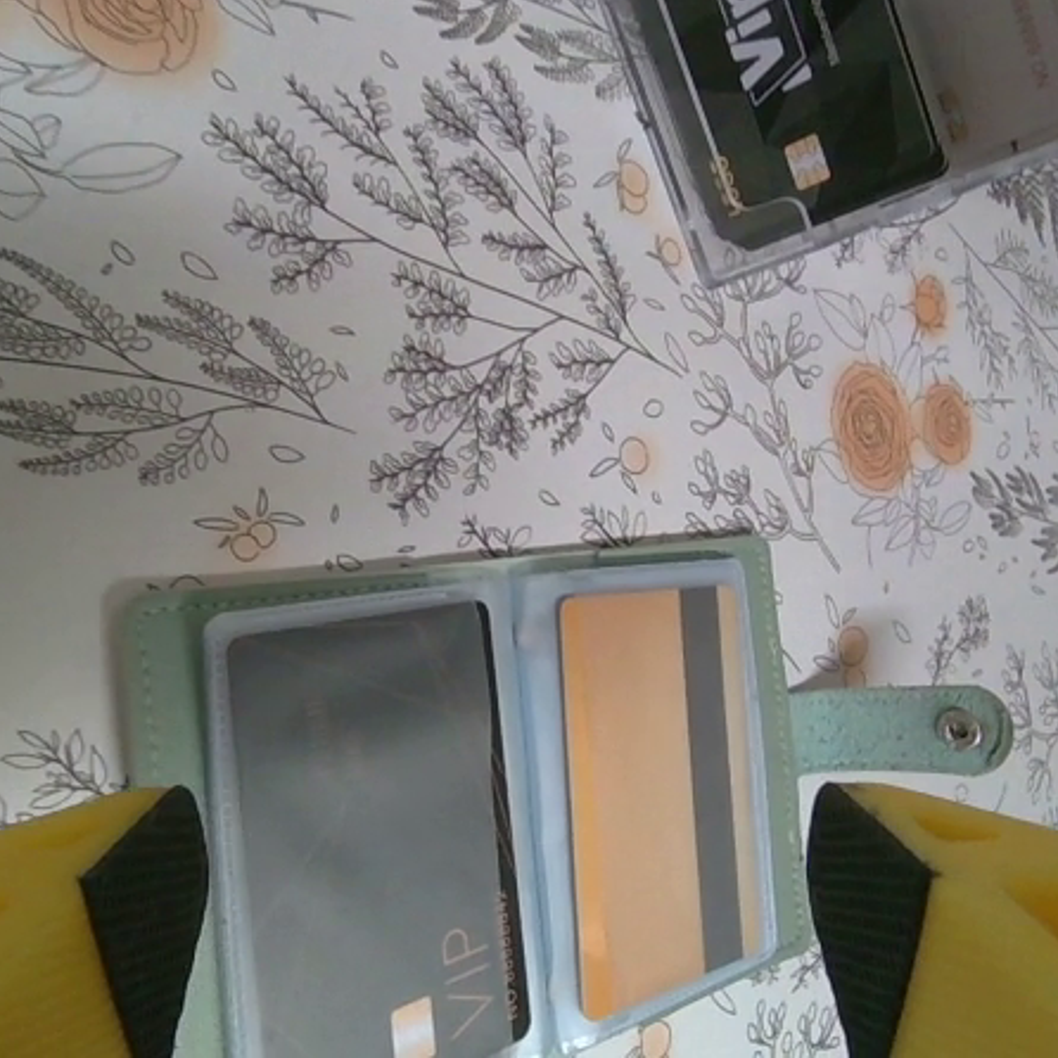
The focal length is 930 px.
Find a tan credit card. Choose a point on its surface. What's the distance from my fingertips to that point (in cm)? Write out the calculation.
Where the fingertips would meet: pixel (505, 828), depth ≈ 9.4 cm
Tan credit card: pixel (655, 667), depth ≈ 20.5 cm
Forward = object depth - fingertip depth = 20.5 - 9.4 = 11.1 cm
Right of the fingertips ≈ 3.5 cm
Down from the fingertips ≈ 0.5 cm
Straight-line distance = √(forward² + right² + down²) = √(11.1² + 3.5² + 0.5²) = 11.6 cm
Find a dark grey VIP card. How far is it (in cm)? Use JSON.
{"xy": [366, 727], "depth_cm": 16.5}
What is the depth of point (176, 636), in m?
0.155
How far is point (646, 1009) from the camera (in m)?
0.194
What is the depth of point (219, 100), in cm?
17.1
